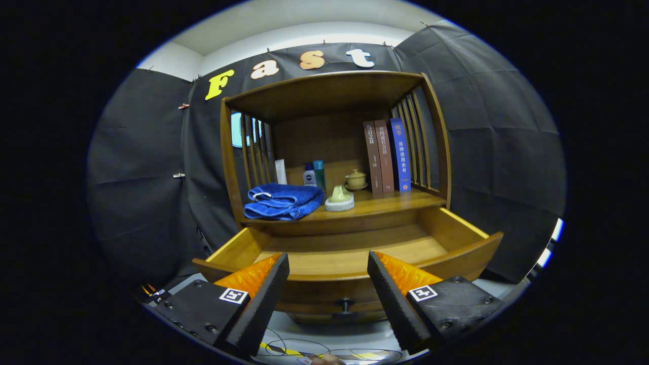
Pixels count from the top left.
Q: Give me the depth of the countertop near 385,203.
A: about 40.9 centimetres
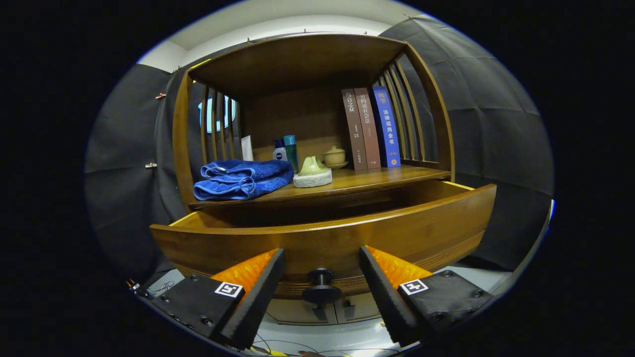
Q: Give me the depth of the drawer near 322,233.
A: about 13.4 centimetres
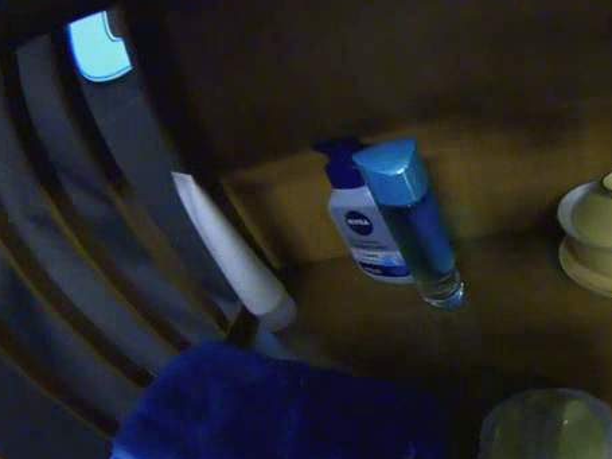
Q: Give me the depth of the folded blue towel near 256,435.
A: about 20.9 centimetres
